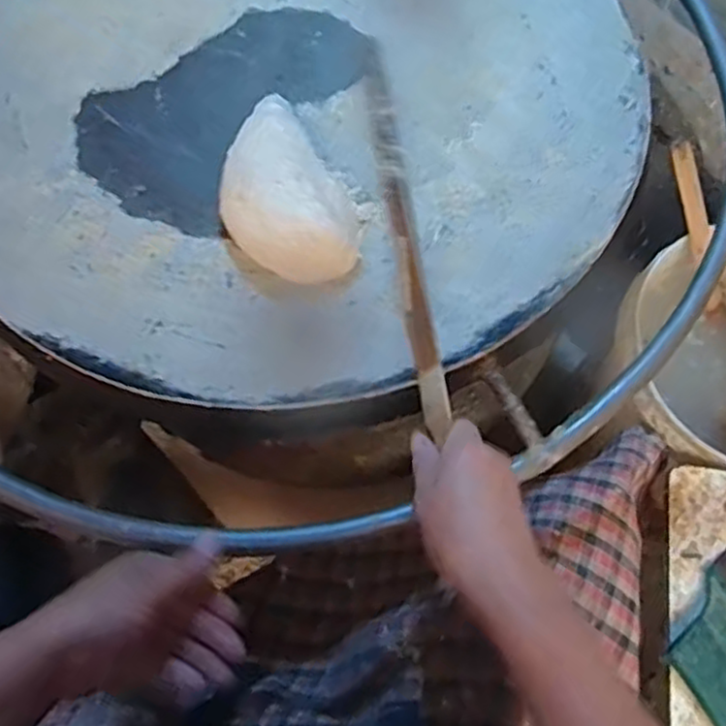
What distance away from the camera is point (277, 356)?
1.791ft

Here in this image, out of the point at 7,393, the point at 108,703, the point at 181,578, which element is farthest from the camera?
the point at 7,393

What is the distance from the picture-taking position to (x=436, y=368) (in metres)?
0.492

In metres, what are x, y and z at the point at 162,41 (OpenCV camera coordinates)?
(-0.184, -0.300, 0.667)

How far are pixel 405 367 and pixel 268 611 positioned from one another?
33.2 centimetres

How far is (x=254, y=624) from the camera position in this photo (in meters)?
0.723

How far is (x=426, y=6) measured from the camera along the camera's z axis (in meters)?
0.662

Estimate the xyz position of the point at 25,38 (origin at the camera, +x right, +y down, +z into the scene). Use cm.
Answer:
(-31.5, -30.7, 68.8)

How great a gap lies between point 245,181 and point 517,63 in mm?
280

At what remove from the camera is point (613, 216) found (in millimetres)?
571

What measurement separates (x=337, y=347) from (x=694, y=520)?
375 millimetres

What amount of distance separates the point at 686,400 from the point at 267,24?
581mm

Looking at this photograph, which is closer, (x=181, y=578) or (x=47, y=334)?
(x=181, y=578)

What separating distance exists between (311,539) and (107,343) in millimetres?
214

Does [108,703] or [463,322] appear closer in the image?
[463,322]

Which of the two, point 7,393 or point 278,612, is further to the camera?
point 7,393

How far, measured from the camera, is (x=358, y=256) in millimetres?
562

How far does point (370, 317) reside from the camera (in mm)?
551

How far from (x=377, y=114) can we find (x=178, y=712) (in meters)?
0.522

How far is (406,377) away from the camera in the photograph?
0.530 metres

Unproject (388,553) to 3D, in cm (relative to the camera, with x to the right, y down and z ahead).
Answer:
(2.8, 18.8, 72.6)

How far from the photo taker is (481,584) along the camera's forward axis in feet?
1.312

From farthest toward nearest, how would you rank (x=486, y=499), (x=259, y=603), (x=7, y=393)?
1. (x=7, y=393)
2. (x=259, y=603)
3. (x=486, y=499)
